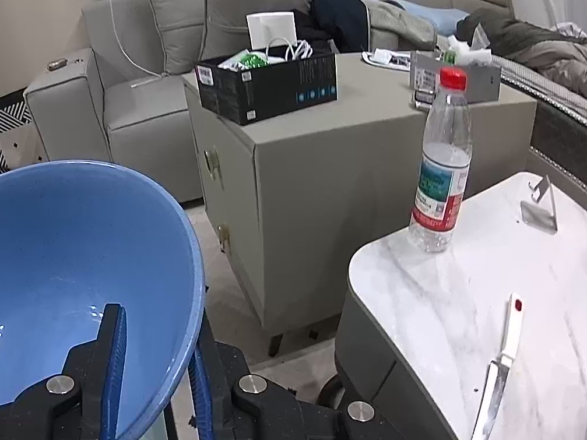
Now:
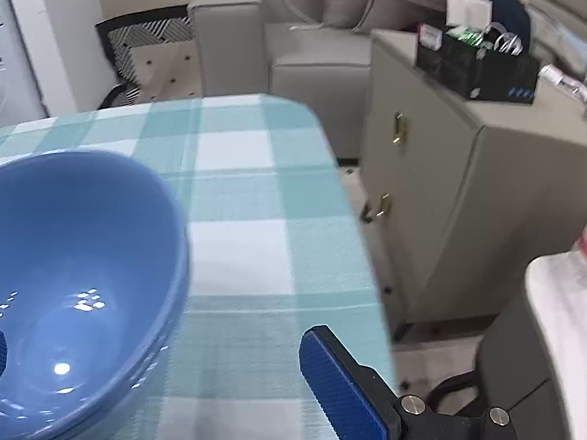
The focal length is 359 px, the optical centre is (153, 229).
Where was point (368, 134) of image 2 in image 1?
[201, 173]
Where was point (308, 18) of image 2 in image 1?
[150, 72]
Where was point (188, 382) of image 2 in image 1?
out of view
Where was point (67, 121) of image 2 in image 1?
out of view
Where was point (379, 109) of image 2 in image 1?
[201, 149]
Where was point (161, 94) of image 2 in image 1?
hidden
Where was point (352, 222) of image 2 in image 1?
hidden
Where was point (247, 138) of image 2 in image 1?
hidden
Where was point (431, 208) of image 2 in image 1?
[247, 231]
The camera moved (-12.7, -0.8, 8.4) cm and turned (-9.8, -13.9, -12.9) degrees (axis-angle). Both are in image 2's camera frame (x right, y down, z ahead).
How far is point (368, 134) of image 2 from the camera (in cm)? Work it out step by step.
Match in image 1: (201, 173)
Lens distortion: too large to triangulate
Depth: about 67.0 cm
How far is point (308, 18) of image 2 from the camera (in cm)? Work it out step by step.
Match in image 1: (150, 72)
Lens distortion: too large to triangulate
Depth: about 117.1 cm
